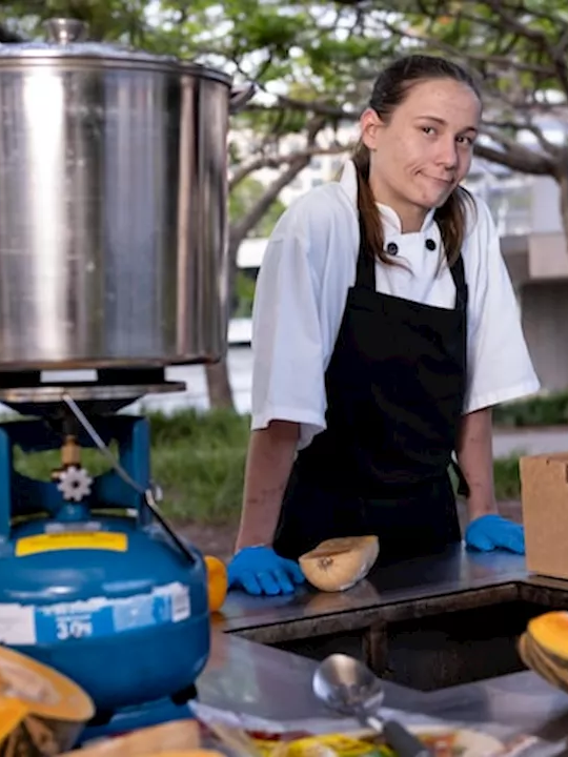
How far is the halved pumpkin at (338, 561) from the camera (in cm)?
214.1
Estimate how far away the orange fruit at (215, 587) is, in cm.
196.6
